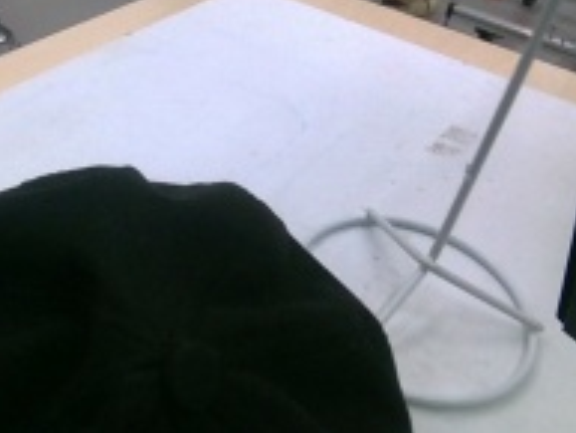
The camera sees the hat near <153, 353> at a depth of 18.9cm.
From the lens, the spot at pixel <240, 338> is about 22.3cm away.
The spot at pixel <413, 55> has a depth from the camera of 64.0cm.
